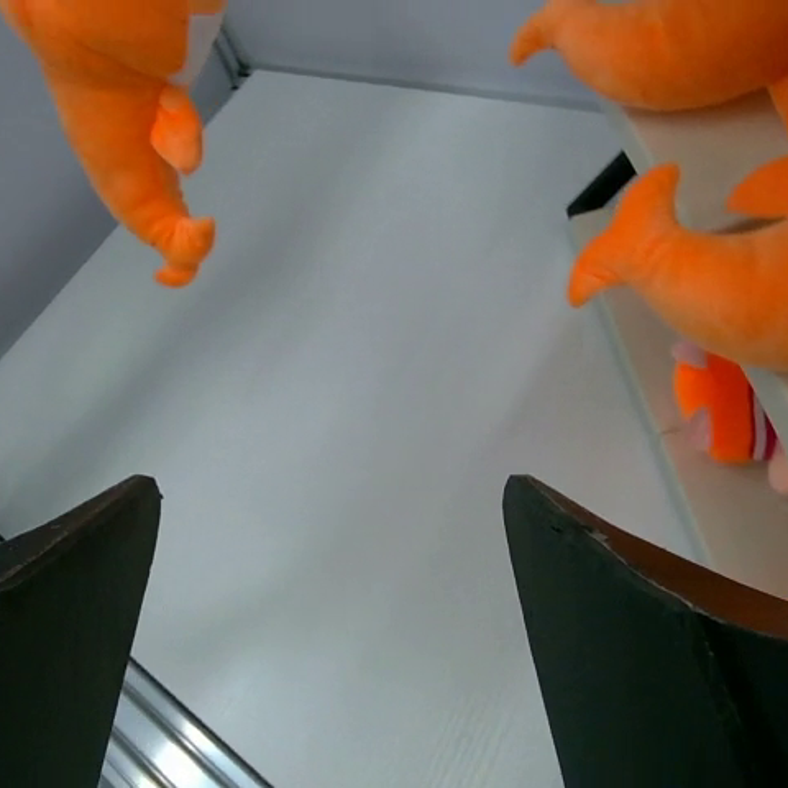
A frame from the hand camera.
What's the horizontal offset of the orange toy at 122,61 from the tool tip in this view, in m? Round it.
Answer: Left: 0.10 m
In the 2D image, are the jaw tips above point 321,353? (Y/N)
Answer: N
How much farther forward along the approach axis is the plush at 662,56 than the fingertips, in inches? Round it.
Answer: 9 in
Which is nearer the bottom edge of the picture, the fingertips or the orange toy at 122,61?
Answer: The fingertips
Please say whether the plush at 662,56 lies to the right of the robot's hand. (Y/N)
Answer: Y
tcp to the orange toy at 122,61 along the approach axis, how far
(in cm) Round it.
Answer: 22 cm
